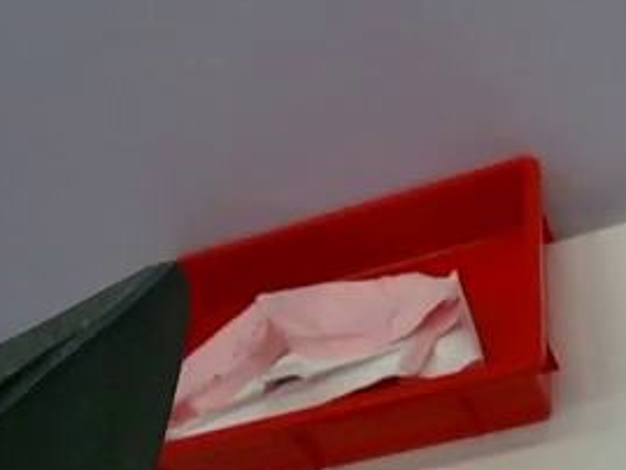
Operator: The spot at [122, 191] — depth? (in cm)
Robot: 102.3cm
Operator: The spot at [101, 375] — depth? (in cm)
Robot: 12.1cm
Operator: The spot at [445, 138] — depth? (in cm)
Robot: 90.1cm
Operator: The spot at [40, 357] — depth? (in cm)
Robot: 10.9cm
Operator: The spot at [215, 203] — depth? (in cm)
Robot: 100.8cm
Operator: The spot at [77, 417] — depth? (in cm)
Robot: 11.4cm
